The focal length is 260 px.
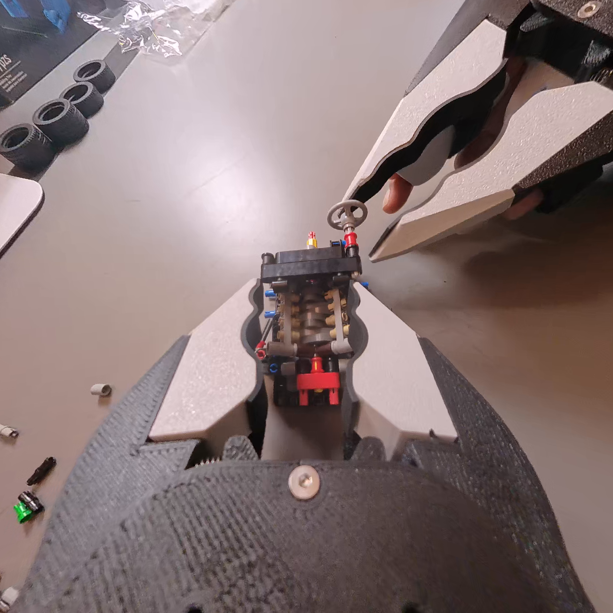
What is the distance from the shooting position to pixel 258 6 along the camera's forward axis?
1.132 feet

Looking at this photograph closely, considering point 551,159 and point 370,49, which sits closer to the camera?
point 551,159

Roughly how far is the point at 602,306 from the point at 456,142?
13.5cm

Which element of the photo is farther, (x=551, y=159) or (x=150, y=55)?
(x=150, y=55)

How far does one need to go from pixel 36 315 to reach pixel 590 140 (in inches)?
13.72

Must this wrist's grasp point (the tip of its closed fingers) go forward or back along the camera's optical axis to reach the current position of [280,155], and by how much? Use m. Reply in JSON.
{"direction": "forward", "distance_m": 0.087}

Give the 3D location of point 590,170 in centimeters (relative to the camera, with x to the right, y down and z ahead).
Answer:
(11.0, -5.2, 9.9)

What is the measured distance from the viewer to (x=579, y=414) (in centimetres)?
14.0

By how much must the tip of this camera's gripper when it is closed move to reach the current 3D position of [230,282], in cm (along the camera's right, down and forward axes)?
(-5.9, -0.4, 4.5)

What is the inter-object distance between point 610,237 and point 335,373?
8.22 inches

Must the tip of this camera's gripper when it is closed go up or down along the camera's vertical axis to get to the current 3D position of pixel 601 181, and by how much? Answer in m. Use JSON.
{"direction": "up", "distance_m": 0.077}

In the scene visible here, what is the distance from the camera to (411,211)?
12.4 centimetres

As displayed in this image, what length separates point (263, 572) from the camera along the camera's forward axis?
40mm

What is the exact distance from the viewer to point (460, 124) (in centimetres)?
13.7

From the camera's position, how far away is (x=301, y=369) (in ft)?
0.476

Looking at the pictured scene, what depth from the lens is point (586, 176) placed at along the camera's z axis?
10.4 centimetres

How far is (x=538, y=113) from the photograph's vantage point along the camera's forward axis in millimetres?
102

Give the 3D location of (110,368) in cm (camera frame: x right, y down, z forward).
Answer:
(-14.0, 4.4, 18.4)

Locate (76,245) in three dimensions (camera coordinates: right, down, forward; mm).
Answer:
(-206, -54, 230)

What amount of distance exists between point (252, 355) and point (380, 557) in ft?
0.192

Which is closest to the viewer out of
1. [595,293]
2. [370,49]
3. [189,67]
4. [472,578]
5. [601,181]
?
[472,578]

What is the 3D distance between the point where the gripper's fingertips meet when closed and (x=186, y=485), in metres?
0.116

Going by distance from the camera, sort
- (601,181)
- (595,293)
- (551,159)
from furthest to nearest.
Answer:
(601,181), (595,293), (551,159)

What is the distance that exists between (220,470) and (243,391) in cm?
2.3

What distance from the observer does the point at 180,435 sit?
2.44 inches
